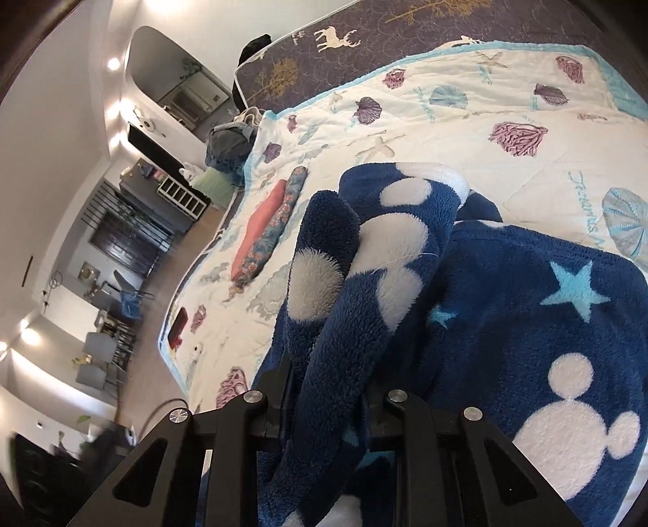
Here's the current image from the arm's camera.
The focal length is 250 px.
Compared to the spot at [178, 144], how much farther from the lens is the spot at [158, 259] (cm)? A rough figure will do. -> 157 cm
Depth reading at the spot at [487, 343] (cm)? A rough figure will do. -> 13 cm
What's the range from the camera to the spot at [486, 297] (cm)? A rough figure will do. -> 14 cm
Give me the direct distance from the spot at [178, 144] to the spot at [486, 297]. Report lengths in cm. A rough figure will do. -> 338 cm
